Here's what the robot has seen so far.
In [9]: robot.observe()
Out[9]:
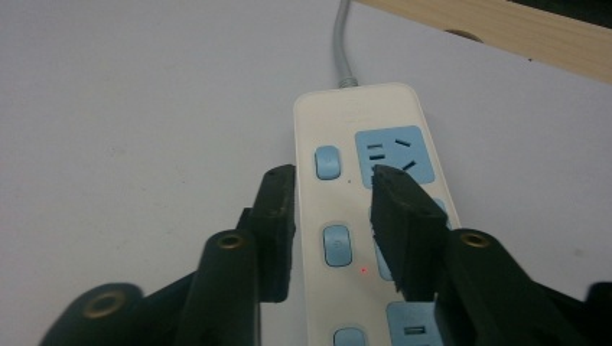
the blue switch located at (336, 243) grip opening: 0.01m
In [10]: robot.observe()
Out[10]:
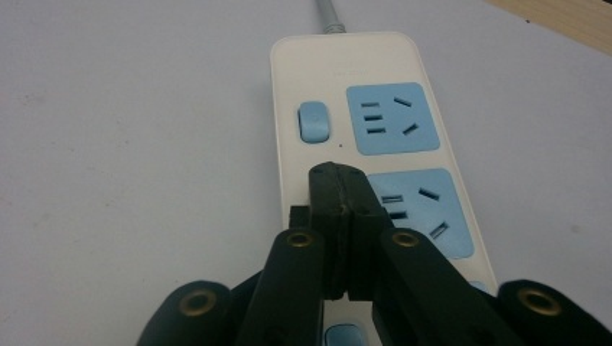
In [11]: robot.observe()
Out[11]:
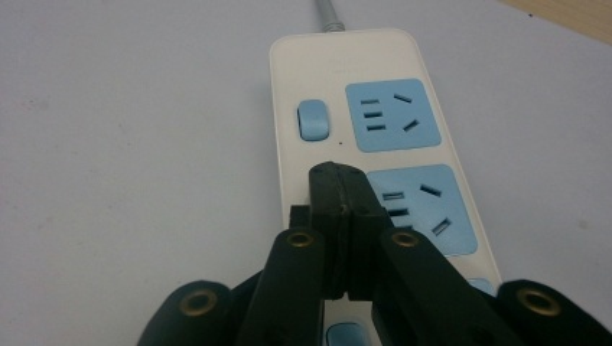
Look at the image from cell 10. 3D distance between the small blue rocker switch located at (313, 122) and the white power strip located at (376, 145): 0.03m
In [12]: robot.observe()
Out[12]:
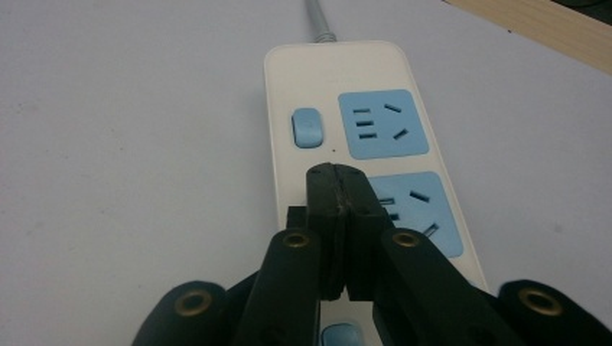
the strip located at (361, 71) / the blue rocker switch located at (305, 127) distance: 0.04m
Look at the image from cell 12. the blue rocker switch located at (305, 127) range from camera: 0.13m
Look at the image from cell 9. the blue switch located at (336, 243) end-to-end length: 0.02m
